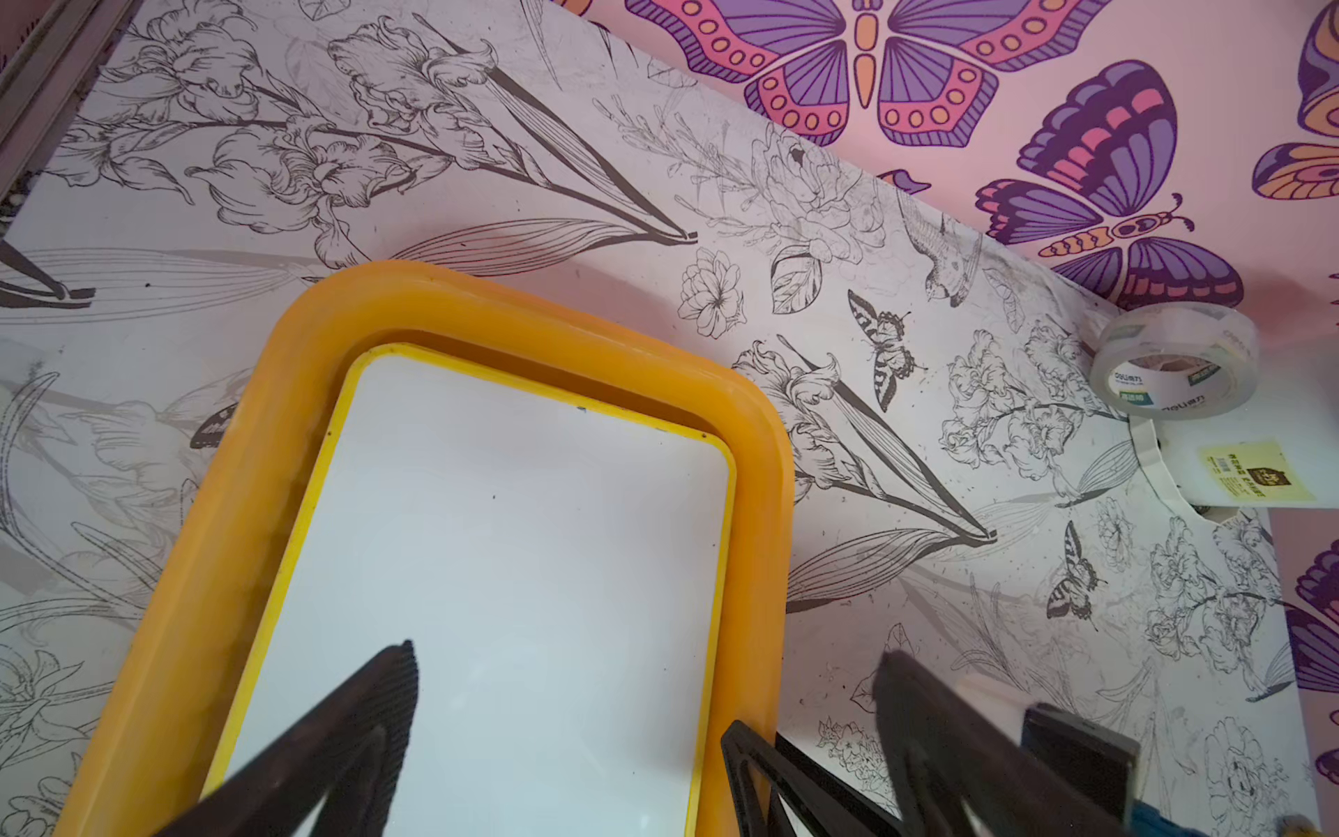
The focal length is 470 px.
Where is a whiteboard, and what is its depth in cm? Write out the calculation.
Position in the image: (513, 515)
Edges: (285, 555), (709, 682)
Apparent size = sqrt((709 - 285)**2 + (682 - 555)**2) = 443 px
Physical size ~ 21.1 cm
Depth = focal length * physical size / apparent size = 470 * 21.1 / 443 = 22.4 cm
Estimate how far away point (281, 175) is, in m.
0.262
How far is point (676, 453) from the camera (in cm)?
27.5
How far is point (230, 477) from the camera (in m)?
0.181
